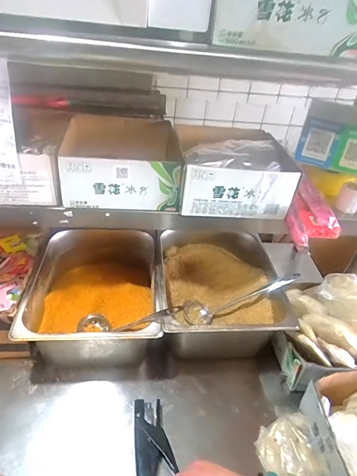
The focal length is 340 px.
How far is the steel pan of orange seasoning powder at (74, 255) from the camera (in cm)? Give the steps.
Edge pixels: (8, 332), (163, 332)
True size: about 34.2 cm
Size in pixels = 163 - 8 = 155 px
Depth = focal length * true size / size in pixels = 340 * 34.2 / 155 = 75.0 cm
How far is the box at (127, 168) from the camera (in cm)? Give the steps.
Edge pixels: (57, 162), (182, 162)
True size: about 24.9 cm
Size in pixels = 182 - 57 = 125 px
Depth = focal length * true size / size in pixels = 340 * 24.9 / 125 = 67.7 cm
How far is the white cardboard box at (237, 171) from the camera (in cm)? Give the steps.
Edge pixels: (184, 170), (300, 170)
True size: about 23.8 cm
Size in pixels = 300 - 184 = 116 px
Depth = focal length * true size / size in pixels = 340 * 23.8 / 116 = 69.8 cm
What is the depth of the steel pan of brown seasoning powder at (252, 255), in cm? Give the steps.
Edge pixels: (162, 321), (297, 321)
True size: about 32.0 cm
Size in pixels = 297 - 162 = 135 px
Depth = focal length * true size / size in pixels = 340 * 32.0 / 135 = 80.6 cm
